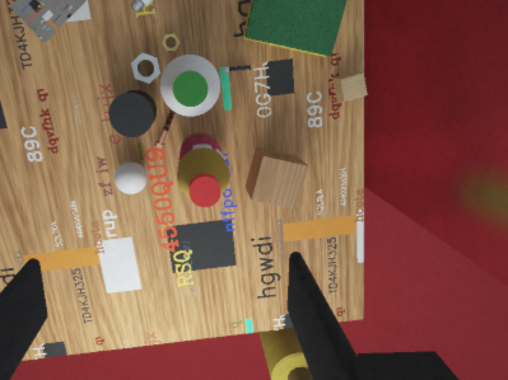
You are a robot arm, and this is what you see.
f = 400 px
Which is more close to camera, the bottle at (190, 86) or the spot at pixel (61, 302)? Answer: Pretty sure it's the bottle at (190, 86).
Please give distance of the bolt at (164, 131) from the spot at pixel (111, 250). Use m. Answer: About 0.193 m, straight-line.
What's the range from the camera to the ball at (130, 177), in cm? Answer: Roughly 48.4 cm from the viewpoint.
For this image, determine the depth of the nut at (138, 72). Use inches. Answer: The camera is 18.6 in from the nut at (138, 72).
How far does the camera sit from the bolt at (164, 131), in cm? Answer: It's 50.4 cm away.
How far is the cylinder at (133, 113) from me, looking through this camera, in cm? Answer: 45.3 cm, roughly.
